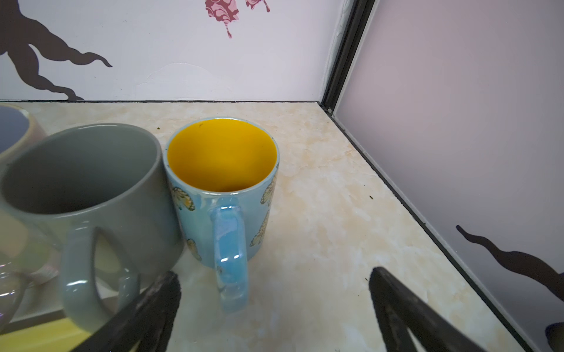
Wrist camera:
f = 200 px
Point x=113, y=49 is 7 cm above the work surface.
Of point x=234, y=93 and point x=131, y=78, point x=131, y=78 is higher.
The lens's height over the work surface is 21 cm.
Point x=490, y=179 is 7 cm above the work surface.
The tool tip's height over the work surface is 11 cm.
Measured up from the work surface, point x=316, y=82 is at 3 cm.
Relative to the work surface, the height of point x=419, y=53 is 15 cm.
